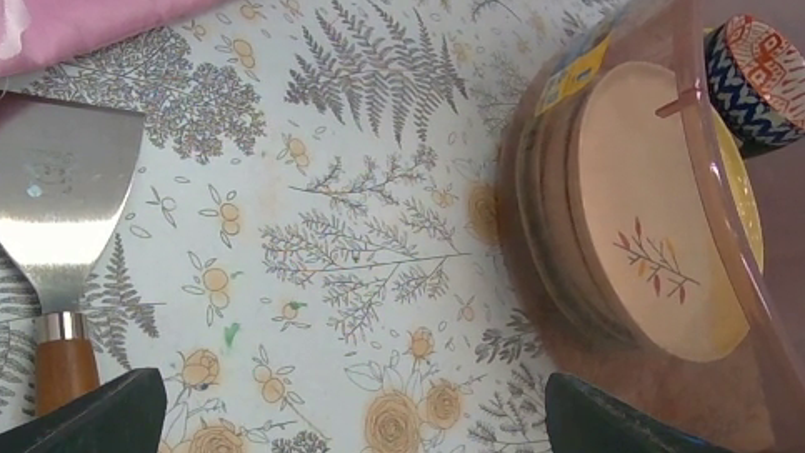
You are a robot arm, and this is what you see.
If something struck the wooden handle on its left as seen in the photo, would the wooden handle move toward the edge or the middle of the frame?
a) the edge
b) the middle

b)

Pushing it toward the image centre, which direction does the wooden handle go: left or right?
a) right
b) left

a)

